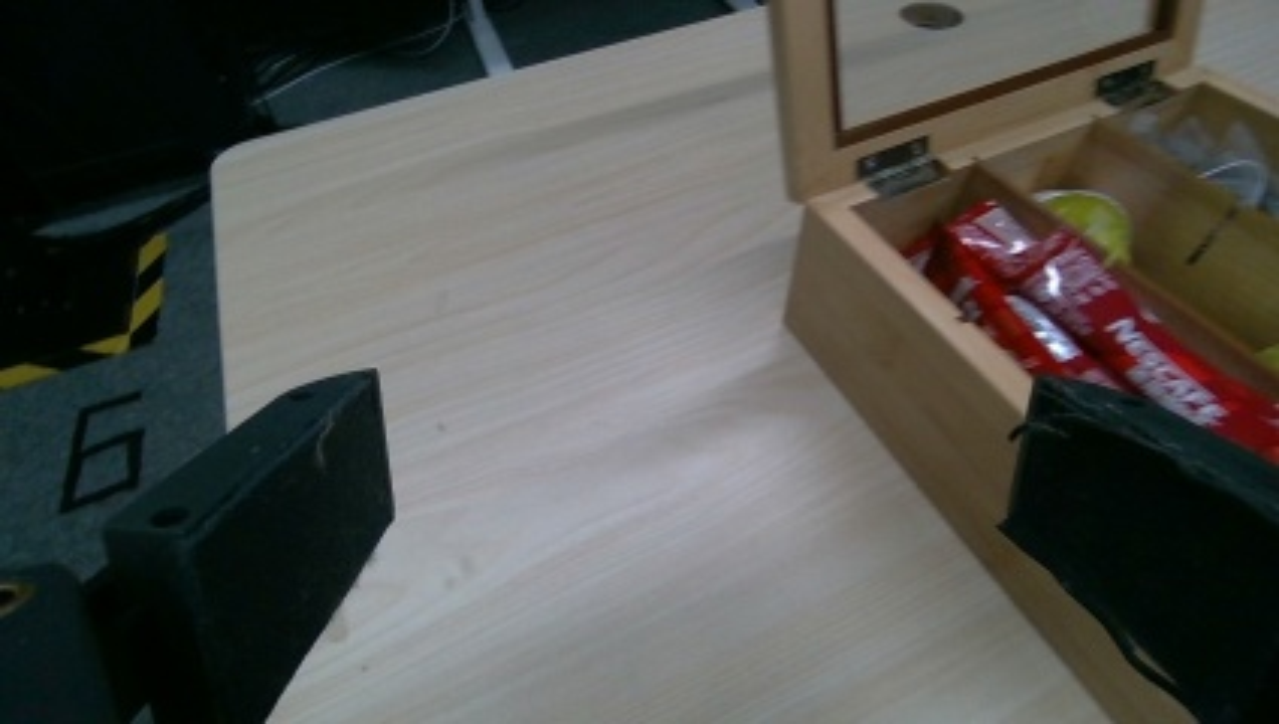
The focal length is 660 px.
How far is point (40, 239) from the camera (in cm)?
126.2
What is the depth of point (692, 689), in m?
0.22
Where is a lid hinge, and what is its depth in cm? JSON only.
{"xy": [900, 170], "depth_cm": 28.0}
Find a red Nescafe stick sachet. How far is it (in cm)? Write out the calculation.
Location: (1054, 269)
Edge pixels: (1101, 357), (1141, 308)
Span in pixels = √((1141 − 1101)² + (357 − 308)²) = 63 px
Physical span ≈ 2.1 cm
Depth = focal length × physical span ÷ span in pixels = 660 × 2.1 ÷ 63 = 22.0 cm
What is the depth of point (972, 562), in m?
0.25
